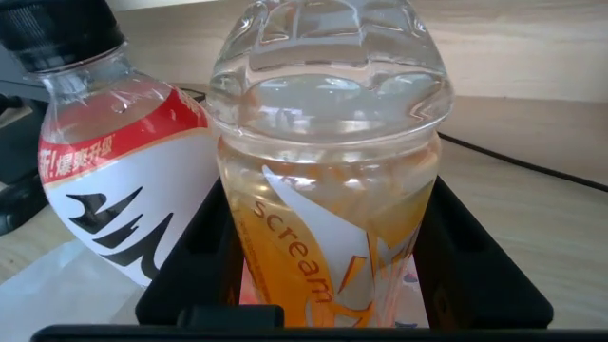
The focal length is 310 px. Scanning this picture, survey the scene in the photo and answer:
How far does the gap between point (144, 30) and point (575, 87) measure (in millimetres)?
587

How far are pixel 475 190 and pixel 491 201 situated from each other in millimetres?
15

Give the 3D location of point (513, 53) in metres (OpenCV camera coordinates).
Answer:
(0.217, -0.125, 0.316)

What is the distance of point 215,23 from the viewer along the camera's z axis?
0.435 m

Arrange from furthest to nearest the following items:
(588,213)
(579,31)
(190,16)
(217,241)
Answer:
1. (190,16)
2. (579,31)
3. (588,213)
4. (217,241)

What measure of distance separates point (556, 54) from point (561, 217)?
0.605 feet

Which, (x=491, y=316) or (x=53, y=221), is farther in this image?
(x=53, y=221)

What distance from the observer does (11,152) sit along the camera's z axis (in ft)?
1.345

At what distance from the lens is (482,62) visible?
333 mm

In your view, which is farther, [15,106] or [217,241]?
[15,106]

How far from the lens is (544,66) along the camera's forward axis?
312 millimetres

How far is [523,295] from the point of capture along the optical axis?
2.66 inches

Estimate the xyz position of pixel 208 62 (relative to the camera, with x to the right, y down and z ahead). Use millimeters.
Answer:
(-152, -179, 493)

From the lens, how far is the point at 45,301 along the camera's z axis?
23.1 cm

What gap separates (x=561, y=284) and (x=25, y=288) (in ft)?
1.239

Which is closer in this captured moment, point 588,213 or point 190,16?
point 588,213

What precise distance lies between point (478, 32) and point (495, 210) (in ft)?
0.646

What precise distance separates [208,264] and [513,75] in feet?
1.233

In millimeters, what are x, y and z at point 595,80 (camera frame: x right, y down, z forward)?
(288, -93, 303)

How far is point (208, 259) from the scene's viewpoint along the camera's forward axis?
0.081m

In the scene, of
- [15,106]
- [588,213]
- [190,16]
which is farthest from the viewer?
[15,106]

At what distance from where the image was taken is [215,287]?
0.074m

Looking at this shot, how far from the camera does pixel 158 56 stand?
52.8cm
